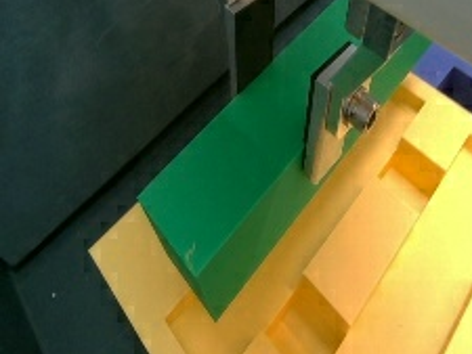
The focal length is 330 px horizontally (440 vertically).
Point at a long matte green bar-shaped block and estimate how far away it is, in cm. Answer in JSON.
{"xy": [225, 202], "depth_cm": 12.3}
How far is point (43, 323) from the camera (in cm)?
23.1
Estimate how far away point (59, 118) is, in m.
0.254
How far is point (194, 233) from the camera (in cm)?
11.9
